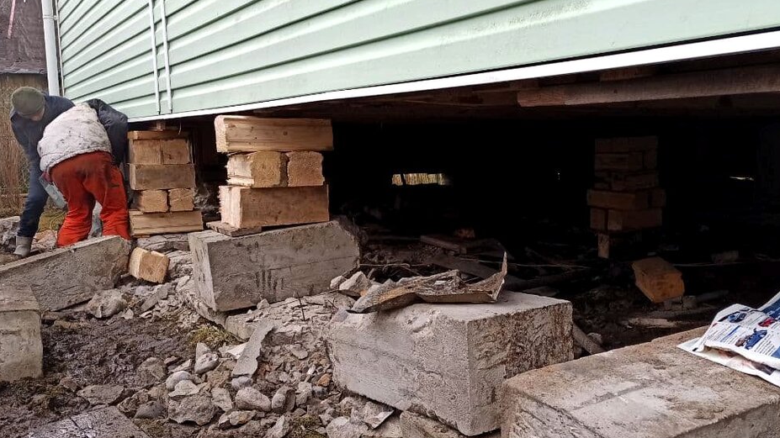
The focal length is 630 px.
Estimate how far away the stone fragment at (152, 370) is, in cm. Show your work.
Opposite edges: (135, 372), (166, 372)
Physical size ≈ 17.6 cm
Size in pixels = 166 - 135 = 31 px
Depth = focal length * physical size / size in pixels = 630 * 17.6 / 31 = 357.7 cm
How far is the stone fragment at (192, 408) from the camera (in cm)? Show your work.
Opposite edges: (167, 410), (217, 410)
Physical size ≈ 24.5 cm
Size in pixels = 217 - 167 = 50 px
Depth = focal length * physical size / size in pixels = 630 * 24.5 / 50 = 308.7 cm
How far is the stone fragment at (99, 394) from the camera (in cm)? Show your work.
Opposite edges: (77, 394), (126, 391)
Physical size ≈ 27.4 cm
Size in pixels = sqrt((126 - 77)^2 + (394 - 391)^2) = 49 px
Depth = focal length * physical size / size in pixels = 630 * 27.4 / 49 = 352.3 cm
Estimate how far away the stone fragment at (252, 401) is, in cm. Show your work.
Opposite edges: (233, 399), (271, 403)
Physical size ≈ 18.6 cm
Size in pixels = sqrt((271 - 233)^2 + (403 - 399)^2) = 38 px
Depth = focal length * physical size / size in pixels = 630 * 18.6 / 38 = 308.4 cm
